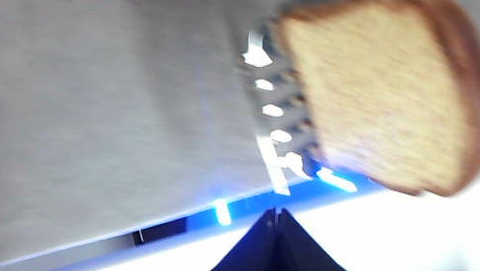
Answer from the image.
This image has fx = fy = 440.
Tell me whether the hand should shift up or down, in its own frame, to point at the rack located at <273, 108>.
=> down
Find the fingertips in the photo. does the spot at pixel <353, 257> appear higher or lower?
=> lower
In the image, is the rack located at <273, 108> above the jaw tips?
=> yes
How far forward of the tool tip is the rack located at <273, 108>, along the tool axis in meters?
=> 0.183 meters
